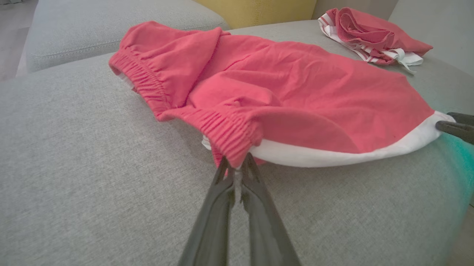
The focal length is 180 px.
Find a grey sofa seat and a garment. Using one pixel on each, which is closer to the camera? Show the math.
Grey sofa seat: pixel (107, 170), depth ≈ 13.7 cm
Garment: pixel (366, 33), depth ≈ 29.4 cm
Comparison: 13.7 < 29.4
Closer to the camera: grey sofa seat
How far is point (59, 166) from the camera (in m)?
0.136
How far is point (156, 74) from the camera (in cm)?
14.6
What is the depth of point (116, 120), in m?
0.170
